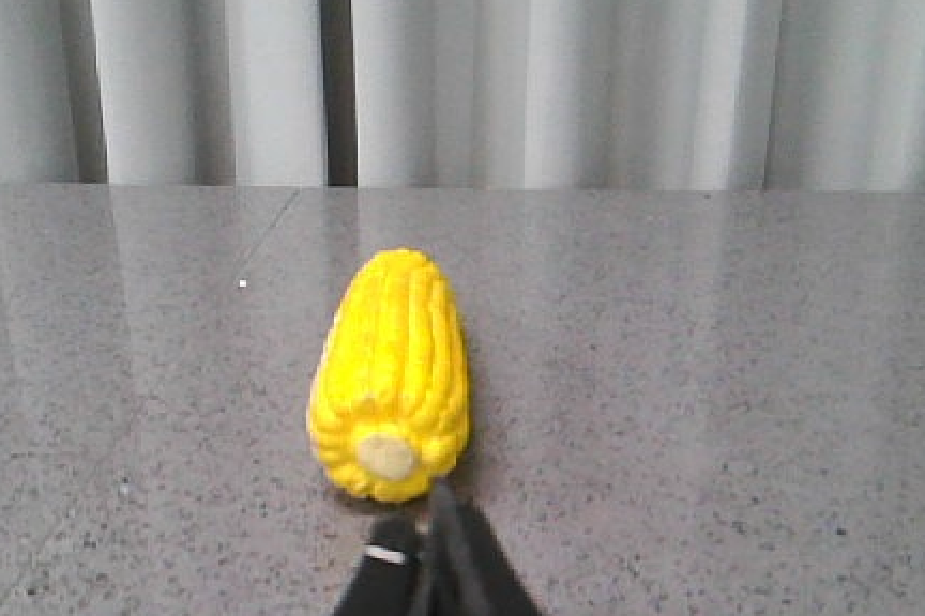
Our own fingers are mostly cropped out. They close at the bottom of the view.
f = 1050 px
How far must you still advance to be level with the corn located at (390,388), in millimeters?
186 millimeters from the fingertips.

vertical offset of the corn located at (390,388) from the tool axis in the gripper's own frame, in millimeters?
Shift 62 millimeters down.

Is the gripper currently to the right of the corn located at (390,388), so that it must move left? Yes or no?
Yes.

